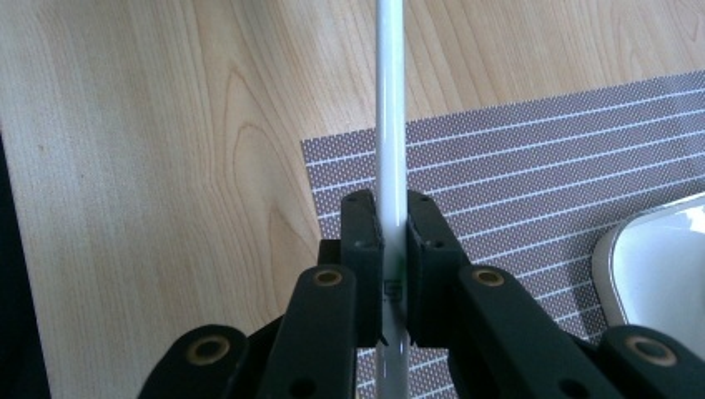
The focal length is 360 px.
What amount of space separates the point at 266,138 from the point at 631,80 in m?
0.217

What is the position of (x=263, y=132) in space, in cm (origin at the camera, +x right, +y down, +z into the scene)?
(-4.2, -3.2, 17.2)

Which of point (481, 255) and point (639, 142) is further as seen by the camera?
point (639, 142)

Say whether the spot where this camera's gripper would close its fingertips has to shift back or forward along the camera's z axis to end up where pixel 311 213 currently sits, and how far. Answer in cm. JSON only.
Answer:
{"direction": "forward", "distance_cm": 5.7}

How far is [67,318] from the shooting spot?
144 mm

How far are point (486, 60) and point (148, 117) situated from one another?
17.6 cm

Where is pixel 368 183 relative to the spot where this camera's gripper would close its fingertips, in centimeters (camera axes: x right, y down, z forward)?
(-0.1, -1.4, 6.4)

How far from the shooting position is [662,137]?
0.692 feet

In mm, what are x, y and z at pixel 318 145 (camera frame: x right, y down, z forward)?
(-16, -26, 175)

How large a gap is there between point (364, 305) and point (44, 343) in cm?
14.4

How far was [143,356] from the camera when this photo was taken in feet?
0.482

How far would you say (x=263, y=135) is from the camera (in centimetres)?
17.2

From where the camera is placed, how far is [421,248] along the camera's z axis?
0.076 m

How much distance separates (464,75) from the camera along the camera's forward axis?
7.72 inches

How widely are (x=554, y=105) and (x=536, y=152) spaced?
0.032 metres

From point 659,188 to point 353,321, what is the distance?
0.752 ft

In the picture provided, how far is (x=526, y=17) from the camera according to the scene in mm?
210

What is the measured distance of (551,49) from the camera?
20.9 centimetres

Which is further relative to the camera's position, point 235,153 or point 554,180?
point 554,180

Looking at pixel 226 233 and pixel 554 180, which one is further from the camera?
pixel 554 180

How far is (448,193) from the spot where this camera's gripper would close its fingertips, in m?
0.081

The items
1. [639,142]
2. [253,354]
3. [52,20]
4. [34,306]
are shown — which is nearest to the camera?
[253,354]

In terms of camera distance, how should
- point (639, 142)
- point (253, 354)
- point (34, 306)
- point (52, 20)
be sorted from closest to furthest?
point (253, 354), point (34, 306), point (52, 20), point (639, 142)

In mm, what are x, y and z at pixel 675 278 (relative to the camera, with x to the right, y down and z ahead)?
(175, 43, 193)

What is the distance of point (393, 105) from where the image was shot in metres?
0.097

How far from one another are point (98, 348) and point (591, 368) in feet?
0.555

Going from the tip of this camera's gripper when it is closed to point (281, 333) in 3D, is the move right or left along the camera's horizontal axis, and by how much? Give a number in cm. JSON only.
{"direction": "left", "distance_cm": 2.0}
